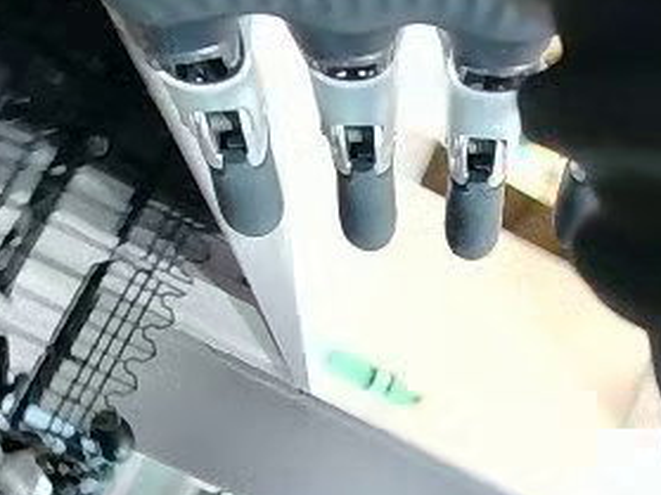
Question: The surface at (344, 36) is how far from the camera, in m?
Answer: 0.125 metres

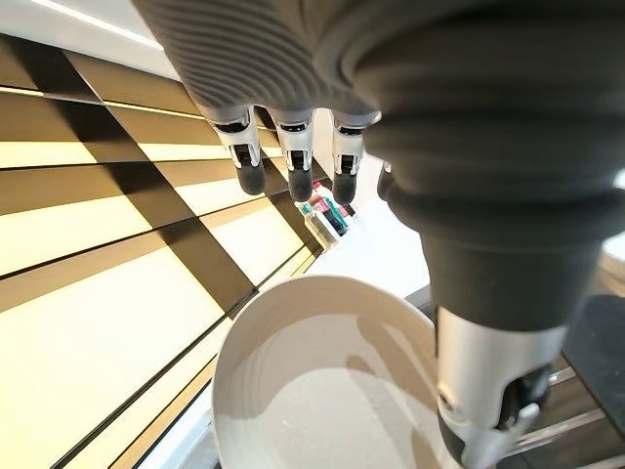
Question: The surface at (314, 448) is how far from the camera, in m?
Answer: 0.218 metres

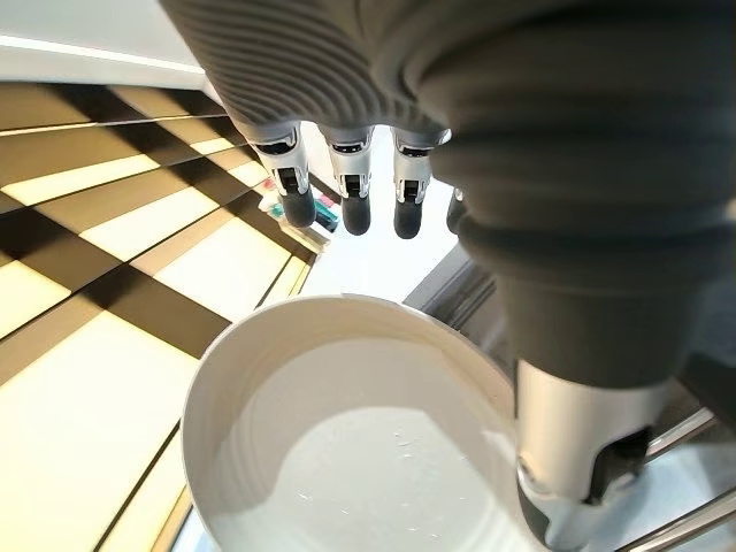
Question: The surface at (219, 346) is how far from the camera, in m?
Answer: 0.171 metres

